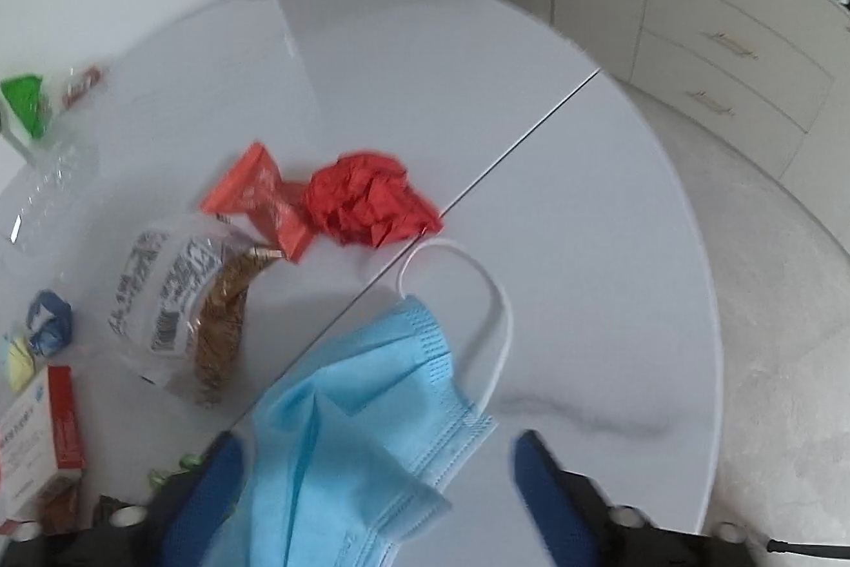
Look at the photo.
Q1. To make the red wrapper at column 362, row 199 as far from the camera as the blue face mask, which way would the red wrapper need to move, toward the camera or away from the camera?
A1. toward the camera

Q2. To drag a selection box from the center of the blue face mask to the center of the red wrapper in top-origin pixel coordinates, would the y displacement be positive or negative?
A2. negative

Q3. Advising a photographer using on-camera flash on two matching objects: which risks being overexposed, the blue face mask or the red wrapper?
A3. the blue face mask

